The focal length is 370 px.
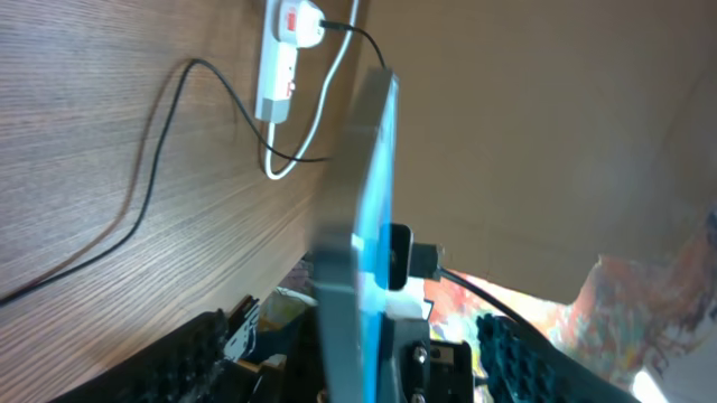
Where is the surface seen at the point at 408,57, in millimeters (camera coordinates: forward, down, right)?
(766, -307, 104)

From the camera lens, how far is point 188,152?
14.28 inches

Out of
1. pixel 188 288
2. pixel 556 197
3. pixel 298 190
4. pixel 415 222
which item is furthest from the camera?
pixel 415 222

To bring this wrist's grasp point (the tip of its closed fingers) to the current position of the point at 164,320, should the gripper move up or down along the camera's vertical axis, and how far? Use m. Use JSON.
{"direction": "down", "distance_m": 0.100}

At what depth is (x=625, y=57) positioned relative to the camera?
66.3 centimetres

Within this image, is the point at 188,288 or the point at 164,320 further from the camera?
the point at 188,288

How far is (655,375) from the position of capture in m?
2.24

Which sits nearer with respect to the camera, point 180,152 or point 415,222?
point 180,152

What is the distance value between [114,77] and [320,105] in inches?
16.59

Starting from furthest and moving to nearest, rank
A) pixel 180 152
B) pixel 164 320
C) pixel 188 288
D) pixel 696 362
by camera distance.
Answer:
1. pixel 696 362
2. pixel 188 288
3. pixel 164 320
4. pixel 180 152

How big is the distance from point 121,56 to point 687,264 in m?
2.67

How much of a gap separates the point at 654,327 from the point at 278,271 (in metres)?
2.48

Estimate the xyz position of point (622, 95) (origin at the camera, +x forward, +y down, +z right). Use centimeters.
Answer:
(68.2, -20.3, 50.0)

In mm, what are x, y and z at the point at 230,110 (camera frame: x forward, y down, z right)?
(407, -104, -145)

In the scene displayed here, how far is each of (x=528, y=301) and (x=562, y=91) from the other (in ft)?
6.48

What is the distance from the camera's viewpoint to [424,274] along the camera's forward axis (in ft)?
0.74

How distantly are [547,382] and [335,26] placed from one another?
43.4 cm

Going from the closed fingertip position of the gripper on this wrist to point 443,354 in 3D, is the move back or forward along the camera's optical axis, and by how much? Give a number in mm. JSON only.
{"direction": "forward", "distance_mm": 112}

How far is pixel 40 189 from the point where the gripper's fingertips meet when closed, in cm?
25.2

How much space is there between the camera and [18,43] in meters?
0.20

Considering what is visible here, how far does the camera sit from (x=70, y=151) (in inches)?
9.65

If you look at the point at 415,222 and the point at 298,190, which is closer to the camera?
the point at 298,190

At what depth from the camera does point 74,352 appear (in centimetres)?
29.9

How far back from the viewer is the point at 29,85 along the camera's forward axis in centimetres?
21.1

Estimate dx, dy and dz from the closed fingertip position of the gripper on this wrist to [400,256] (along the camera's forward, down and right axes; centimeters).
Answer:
(12.9, 0.0, 2.6)

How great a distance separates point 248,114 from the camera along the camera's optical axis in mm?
446

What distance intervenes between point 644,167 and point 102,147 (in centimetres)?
87.6
